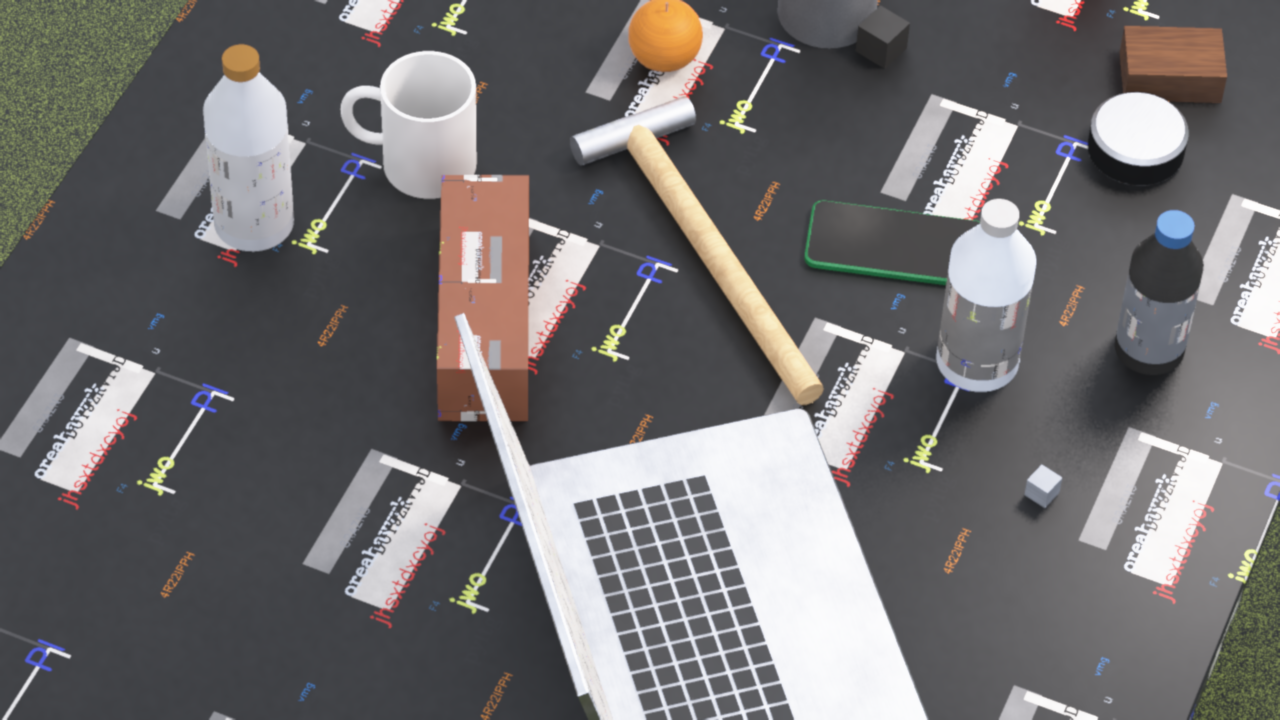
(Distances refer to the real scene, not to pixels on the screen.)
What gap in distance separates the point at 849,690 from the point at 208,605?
0.51 metres

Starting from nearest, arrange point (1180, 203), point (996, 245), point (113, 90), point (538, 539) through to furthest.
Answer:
point (538, 539)
point (996, 245)
point (1180, 203)
point (113, 90)

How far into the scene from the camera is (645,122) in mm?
3312

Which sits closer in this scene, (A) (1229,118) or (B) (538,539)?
(B) (538,539)

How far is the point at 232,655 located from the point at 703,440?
1.402 ft

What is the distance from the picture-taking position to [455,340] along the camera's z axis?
3.10 m

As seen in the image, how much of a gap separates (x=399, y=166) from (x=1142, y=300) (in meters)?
0.65

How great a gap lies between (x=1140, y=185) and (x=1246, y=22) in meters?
0.23

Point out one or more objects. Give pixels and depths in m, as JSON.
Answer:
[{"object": "mug", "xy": [422, 121], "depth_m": 3.207}, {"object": "laptop", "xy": [706, 574], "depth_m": 3.033}]

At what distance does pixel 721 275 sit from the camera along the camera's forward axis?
321.4cm

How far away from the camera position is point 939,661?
300.1 cm

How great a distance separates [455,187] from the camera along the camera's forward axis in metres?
3.20

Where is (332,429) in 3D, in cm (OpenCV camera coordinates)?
(-25.3, 5.7, 312.7)

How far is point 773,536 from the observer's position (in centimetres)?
305.8

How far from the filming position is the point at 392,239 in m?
3.25

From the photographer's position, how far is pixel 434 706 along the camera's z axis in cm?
296.3

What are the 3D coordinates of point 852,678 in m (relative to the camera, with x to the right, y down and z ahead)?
(0.166, 0.249, 2.975)
